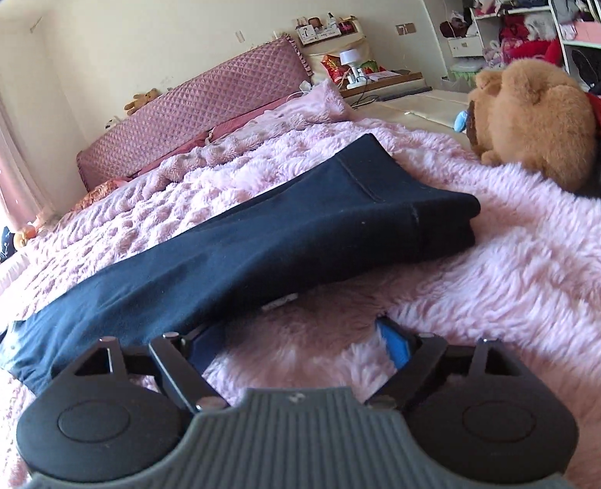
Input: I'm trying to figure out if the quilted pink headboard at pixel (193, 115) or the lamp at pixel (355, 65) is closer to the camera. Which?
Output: The lamp
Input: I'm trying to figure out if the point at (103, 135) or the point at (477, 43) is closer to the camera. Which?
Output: The point at (477, 43)
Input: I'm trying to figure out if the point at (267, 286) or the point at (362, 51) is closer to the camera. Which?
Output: The point at (267, 286)
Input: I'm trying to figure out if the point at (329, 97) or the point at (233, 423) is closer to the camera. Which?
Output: The point at (233, 423)
